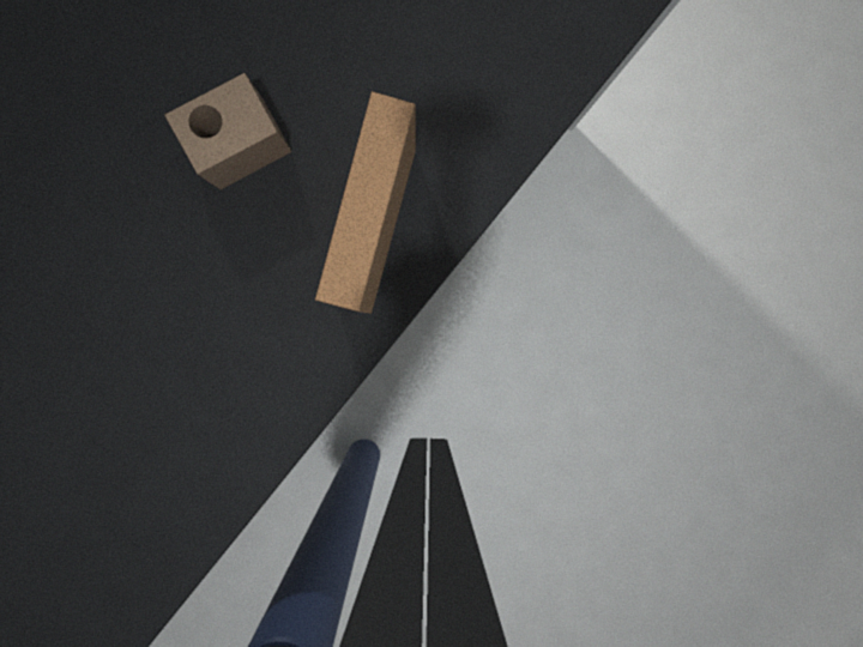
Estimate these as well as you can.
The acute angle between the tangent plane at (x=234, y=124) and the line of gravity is 90 deg.
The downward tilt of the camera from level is 88 deg.
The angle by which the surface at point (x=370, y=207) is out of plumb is 90 deg.
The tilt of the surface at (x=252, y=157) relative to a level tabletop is 90 deg.
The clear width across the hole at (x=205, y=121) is 3.1 cm.
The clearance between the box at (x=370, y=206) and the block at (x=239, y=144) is 8.8 cm.
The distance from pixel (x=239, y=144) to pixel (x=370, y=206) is 15.7 cm.
